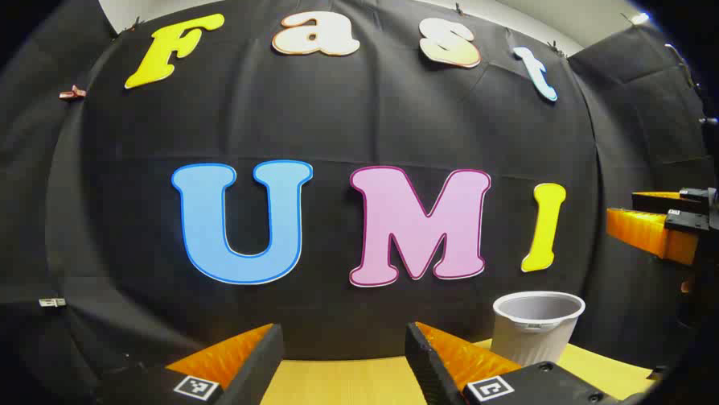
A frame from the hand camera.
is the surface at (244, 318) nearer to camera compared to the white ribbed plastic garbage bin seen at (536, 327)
No
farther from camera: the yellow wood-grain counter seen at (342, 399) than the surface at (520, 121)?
No
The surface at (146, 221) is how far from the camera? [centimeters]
Approximately 46.7 centimeters
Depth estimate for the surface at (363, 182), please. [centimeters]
Approximately 53.0 centimeters
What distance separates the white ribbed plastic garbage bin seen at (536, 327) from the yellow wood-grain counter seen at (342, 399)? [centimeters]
Approximately 44.2 centimeters
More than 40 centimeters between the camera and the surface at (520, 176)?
Yes
